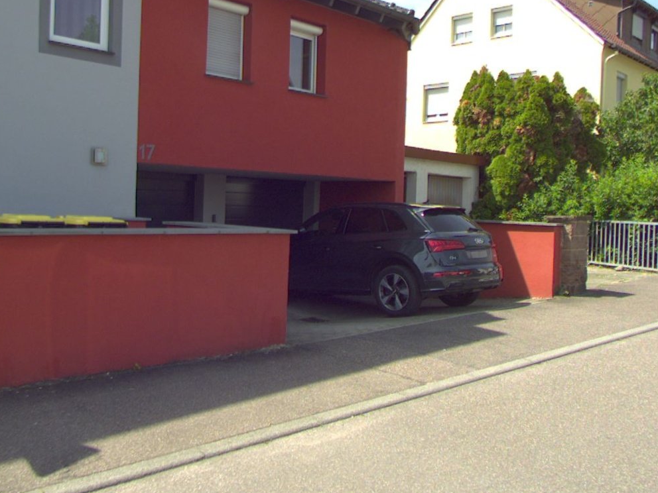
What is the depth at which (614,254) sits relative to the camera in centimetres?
1709

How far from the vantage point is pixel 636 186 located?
17048 millimetres

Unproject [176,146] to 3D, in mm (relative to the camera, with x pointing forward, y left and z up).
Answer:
(9101, 2161, 1373)

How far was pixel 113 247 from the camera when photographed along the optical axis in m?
5.28

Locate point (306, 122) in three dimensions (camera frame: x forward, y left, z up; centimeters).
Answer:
(1111, 39, 201)

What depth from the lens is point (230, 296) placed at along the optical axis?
6230mm

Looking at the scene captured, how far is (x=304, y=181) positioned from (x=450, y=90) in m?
13.6

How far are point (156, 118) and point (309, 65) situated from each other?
369cm

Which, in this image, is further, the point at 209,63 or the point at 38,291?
the point at 209,63

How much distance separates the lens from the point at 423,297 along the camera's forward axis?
980 cm

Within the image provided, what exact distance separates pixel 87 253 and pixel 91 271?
15 cm

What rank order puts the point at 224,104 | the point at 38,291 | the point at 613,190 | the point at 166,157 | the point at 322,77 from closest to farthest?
1. the point at 38,291
2. the point at 166,157
3. the point at 224,104
4. the point at 322,77
5. the point at 613,190

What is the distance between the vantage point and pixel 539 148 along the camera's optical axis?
59.3 ft

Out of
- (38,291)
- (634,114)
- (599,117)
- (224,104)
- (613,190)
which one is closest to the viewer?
(38,291)

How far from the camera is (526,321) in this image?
892cm

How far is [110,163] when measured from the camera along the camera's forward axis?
8.32 m

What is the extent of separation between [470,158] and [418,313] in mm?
8704

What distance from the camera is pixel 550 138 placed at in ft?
58.7

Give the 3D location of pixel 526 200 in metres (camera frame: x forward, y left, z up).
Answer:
(17.97, -4.96, 1.17)

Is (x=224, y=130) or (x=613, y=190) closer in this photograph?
(x=224, y=130)

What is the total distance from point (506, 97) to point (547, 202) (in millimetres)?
2925

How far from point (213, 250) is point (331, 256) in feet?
15.5
